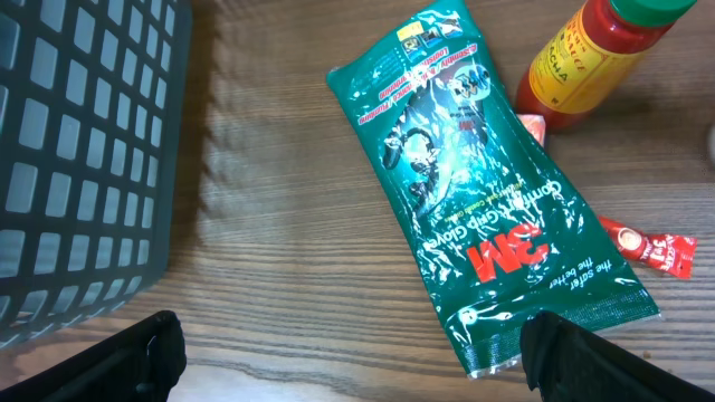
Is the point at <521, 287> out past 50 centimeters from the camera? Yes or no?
no

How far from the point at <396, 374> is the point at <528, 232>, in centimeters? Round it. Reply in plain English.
The point at <396, 374> lies at a distance from the point at <528, 232> of about 16 centimeters.

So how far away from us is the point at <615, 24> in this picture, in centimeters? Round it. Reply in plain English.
Seen from the camera, the point at <615, 24> lies at a depth of 20 centimeters.

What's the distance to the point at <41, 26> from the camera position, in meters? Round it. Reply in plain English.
The range from the camera to the point at <41, 26> is 0.21 meters.

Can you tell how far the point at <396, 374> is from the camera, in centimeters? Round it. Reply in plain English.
Along the camera's viewing axis, the point at <396, 374> is 31 centimeters out.

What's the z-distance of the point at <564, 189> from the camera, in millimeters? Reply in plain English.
From the viewpoint of this photo, the point at <564, 189> is 261 millimeters away.

